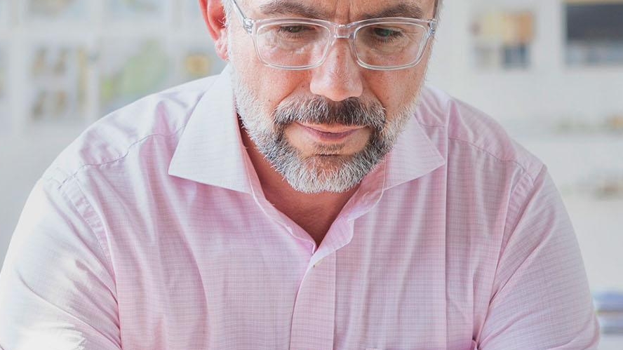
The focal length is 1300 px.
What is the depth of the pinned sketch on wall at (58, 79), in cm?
402.3
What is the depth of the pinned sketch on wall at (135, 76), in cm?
401.6
